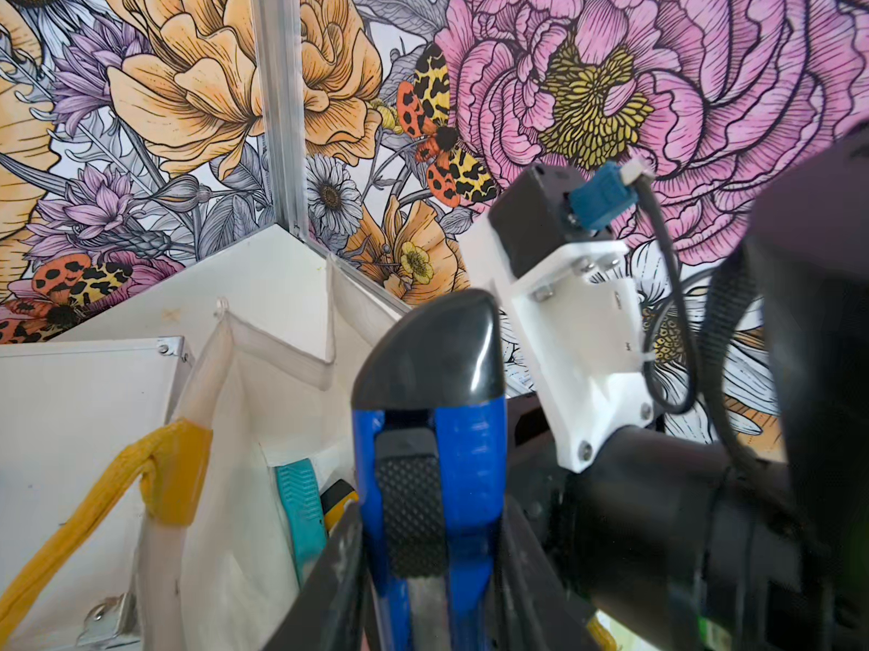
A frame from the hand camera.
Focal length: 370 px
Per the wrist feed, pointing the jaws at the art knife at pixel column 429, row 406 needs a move up.
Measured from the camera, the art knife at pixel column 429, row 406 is 76 millimeters away.
